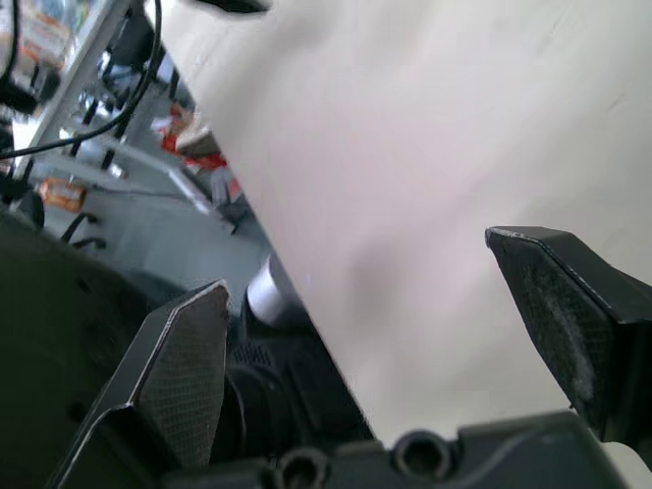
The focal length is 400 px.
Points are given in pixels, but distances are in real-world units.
distance between the spot at pixel column 179, row 28 and the spot at pixel column 479, row 182 ... 402 mm
distance between the spot at pixel column 219, row 395 and the spot at pixel column 632, row 443 ... 79 mm
distance between the spot at pixel column 204, row 78 and the spot at pixel column 569, row 202 ... 309 mm
the spot at pixel column 158, row 337 depth estimate ... 72 mm
the spot at pixel column 179, row 28 z distance from camera ... 428 mm
